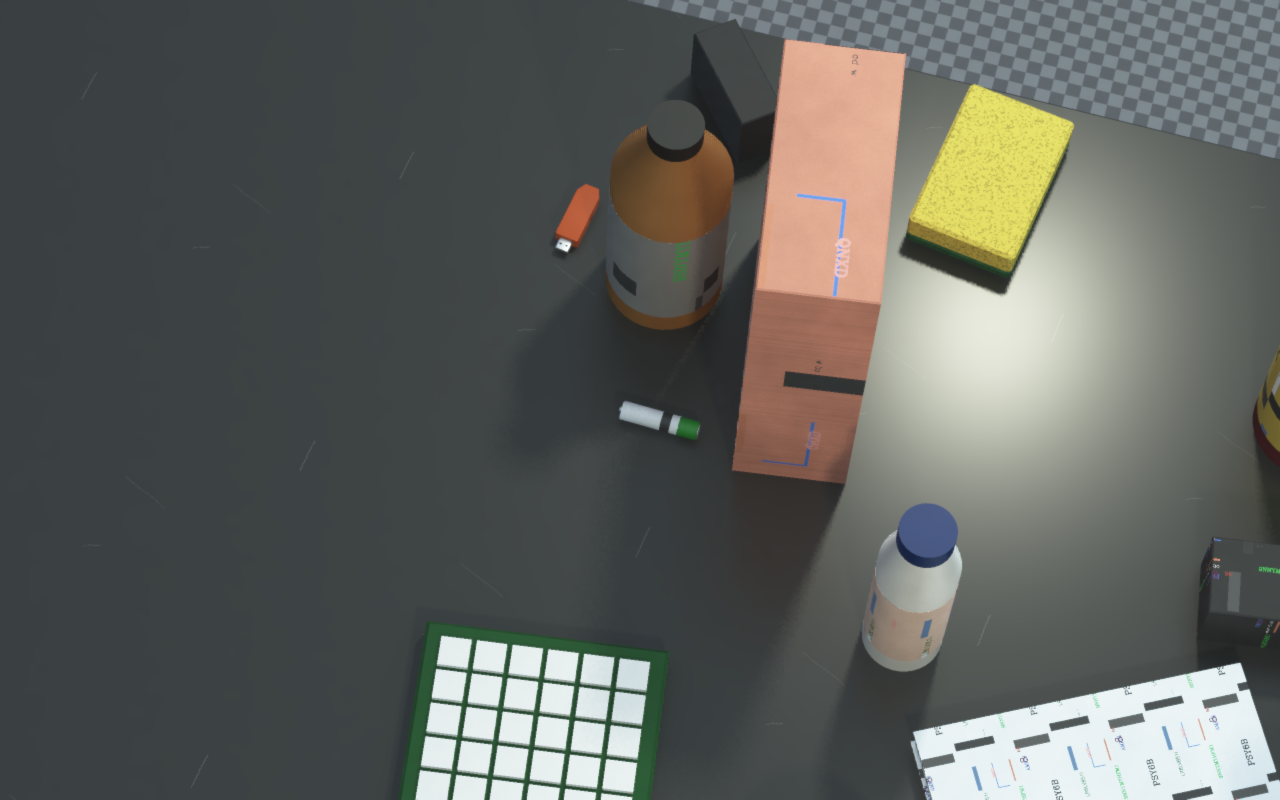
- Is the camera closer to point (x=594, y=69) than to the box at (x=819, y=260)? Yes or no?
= No
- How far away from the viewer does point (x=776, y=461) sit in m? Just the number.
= 1.96
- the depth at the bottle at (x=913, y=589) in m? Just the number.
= 1.84
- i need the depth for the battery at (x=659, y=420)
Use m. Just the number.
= 1.98
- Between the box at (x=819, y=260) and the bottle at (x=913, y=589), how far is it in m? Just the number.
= 0.18
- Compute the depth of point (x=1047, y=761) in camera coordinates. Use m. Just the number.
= 1.89
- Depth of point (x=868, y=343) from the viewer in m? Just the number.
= 1.82
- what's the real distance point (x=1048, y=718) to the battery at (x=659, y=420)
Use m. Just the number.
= 0.27
